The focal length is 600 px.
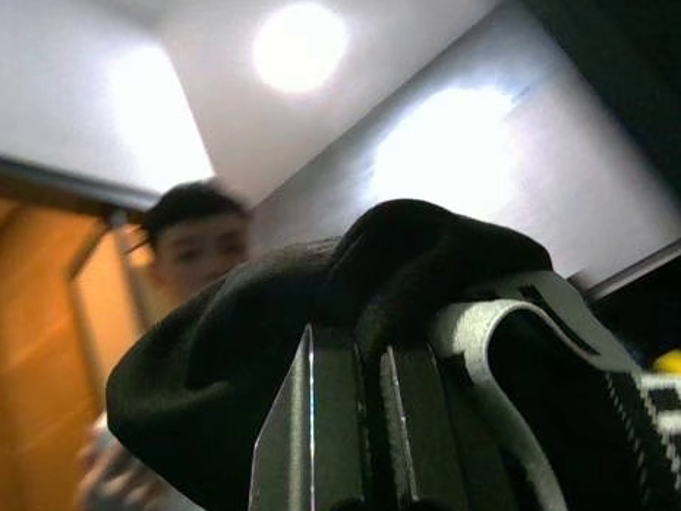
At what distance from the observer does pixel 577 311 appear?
101 millimetres

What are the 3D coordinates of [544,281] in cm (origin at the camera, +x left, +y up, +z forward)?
(-3.7, -0.5, 11.0)

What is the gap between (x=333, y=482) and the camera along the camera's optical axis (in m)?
0.067

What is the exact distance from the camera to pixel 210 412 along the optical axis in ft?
0.395

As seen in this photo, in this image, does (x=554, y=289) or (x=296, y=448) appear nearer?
(x=296, y=448)

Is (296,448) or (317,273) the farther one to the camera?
(317,273)

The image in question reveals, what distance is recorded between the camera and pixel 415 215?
0.114m

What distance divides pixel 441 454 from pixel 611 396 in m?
0.029

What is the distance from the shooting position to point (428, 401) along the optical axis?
78 mm

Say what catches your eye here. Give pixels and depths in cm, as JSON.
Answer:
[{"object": "black cloth", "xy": [322, 306], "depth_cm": 10.9}]

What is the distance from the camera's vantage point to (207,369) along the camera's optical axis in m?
0.124

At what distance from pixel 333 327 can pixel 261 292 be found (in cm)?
2.8

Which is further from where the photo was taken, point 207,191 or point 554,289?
point 207,191

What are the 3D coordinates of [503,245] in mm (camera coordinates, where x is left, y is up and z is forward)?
(-30, 2, 113)

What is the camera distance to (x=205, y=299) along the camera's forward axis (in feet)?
0.456

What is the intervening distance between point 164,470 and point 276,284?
4.7cm

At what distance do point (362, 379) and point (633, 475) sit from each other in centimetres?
3.7

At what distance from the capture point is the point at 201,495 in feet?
0.411
